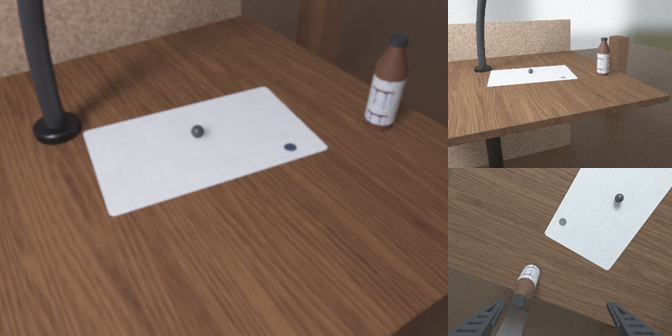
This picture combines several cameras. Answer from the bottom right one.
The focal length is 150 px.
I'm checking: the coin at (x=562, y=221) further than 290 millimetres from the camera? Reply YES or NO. YES
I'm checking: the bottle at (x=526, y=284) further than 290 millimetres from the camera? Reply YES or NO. YES
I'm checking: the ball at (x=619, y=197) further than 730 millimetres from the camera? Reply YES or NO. NO
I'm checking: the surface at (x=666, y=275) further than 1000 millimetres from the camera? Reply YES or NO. NO
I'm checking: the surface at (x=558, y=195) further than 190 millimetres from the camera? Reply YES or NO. YES
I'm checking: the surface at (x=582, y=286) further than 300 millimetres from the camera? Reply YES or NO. YES
